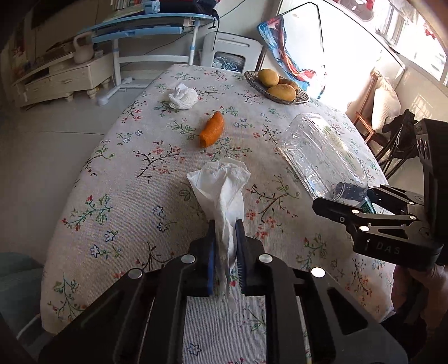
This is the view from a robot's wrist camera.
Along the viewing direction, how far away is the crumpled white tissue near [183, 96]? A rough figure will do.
Roughly 21 cm.

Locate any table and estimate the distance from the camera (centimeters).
[117, 174], 14 cm

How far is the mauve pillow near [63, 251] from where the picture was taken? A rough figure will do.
I can't spot any mauve pillow.

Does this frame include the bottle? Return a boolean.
True

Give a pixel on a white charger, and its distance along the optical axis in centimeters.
I can't see the white charger here.

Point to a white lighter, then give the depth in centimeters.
This photo doesn't show any white lighter.

